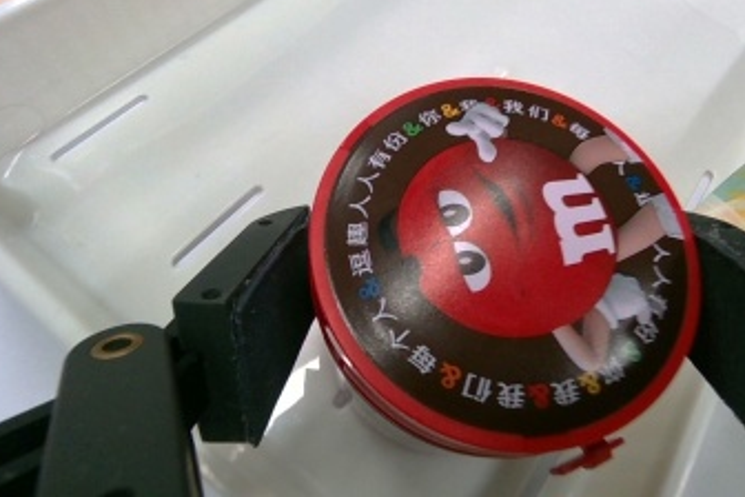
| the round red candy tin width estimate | 61 mm |
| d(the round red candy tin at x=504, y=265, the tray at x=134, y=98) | 158 mm |
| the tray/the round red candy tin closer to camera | The round red candy tin |
